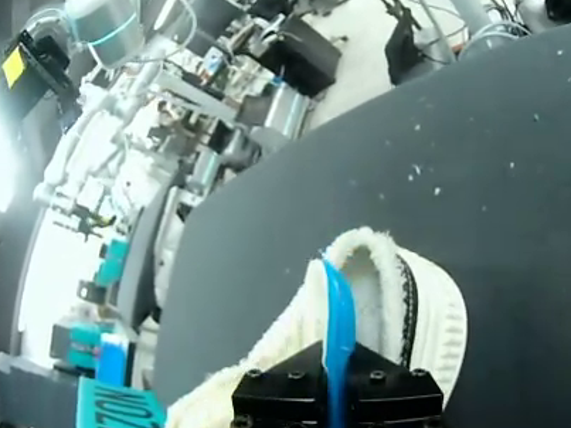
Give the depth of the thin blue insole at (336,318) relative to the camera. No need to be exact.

Around 0.10 meters

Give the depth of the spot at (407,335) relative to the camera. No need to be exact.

Around 0.10 meters

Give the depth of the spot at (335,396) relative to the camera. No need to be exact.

Around 0.08 meters

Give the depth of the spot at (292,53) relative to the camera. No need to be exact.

Around 1.85 meters

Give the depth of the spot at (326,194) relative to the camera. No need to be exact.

Around 0.25 meters

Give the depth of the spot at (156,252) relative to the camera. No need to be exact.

Around 1.12 meters

